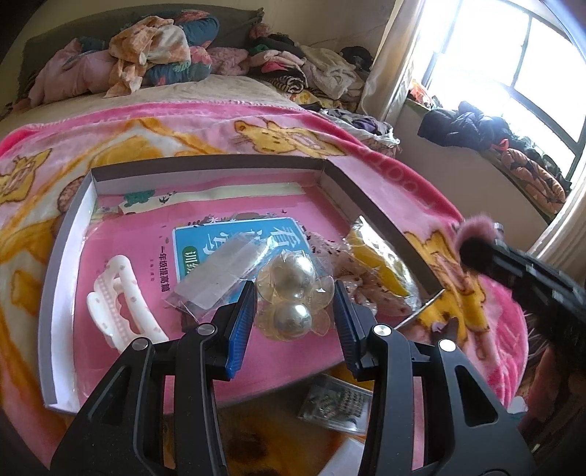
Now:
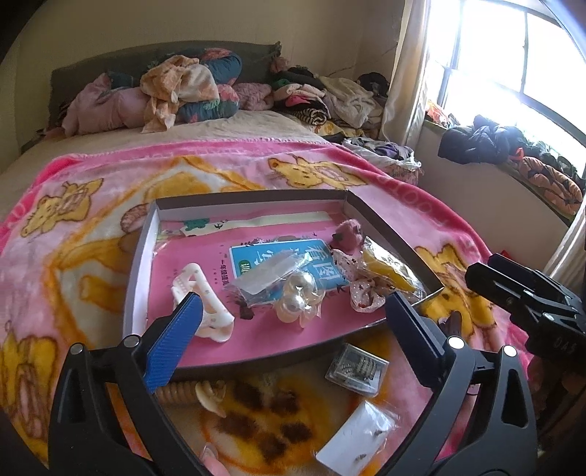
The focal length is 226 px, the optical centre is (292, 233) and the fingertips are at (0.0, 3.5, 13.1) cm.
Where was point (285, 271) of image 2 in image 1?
[245, 267]
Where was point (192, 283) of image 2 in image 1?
[117, 285]
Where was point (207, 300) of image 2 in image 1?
[134, 313]
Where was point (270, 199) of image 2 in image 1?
[230, 166]
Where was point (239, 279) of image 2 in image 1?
[184, 282]
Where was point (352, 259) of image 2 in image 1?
[336, 248]
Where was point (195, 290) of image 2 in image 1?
[118, 297]
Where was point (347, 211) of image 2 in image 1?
[324, 183]
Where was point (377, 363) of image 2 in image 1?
[364, 397]
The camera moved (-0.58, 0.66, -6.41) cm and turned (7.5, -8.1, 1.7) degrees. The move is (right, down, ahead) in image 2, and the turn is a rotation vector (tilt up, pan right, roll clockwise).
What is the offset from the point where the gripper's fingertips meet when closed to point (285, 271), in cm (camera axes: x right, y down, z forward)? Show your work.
In image 1: (245, 267)
Lens distortion: small
With the camera's turn undone = (245, 267) rotated by (-7.5, 8.1, -1.7) degrees = (278, 298)
Disparity in y = 298 - 271 = 27 px
Pixels from centre = 298 - 233 = 65 px
Depth = (focal length × move down - pixels from centre × move ahead) / disparity = (226 × 0.66 - 65 × (-6.41)) / 27 = (149.16 - (-416.65)) / 27 = 565.81 / 27 = 21.0 cm
Right of the camera = (x - centre x) × depth / focal length = (285 - 292) × 21.0 / 226 = -0.7 cm
Down from the camera = (y - centre y) × depth / focal length = (271 - 233) × 21.0 / 226 = 3.5 cm
From the fingertips = (right, down, depth) - fingertips = (-0.7, 3.5, 21.0) - (0.0, 3.5, 13.1) = (-0.7, 0.0, 7.9) cm
Between the fingers? no
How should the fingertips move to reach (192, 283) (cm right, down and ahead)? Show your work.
In image 1: (117, 285)
Lens distortion: too large to triangulate
Depth by eye ≈ 17.9 cm
Right of the camera ≈ -8.6 cm
Down from the camera ≈ 4.3 cm
From the fingertips = (right, down, depth) - fingertips = (-8.6, 4.3, 17.9) - (0.0, 3.5, 13.1) = (-8.6, 0.8, 4.8) cm
Between the fingers? no
